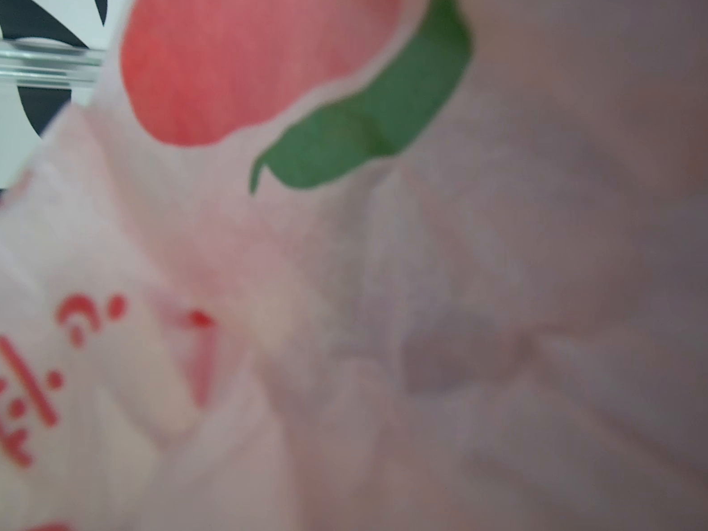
In this image, the depth of the surface at (49, 14) is roughly 13.7 inches.
In this image, the depth of the surface at (12, 146) is roughly 14.3 inches.
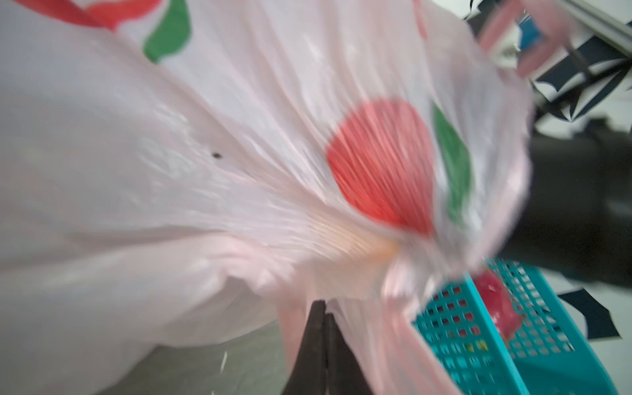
In this image, the depth of the surface at (483, 340) is roughly 7.1 inches.
In this image, the depth of the surface at (179, 371) is roughly 5.4 inches.
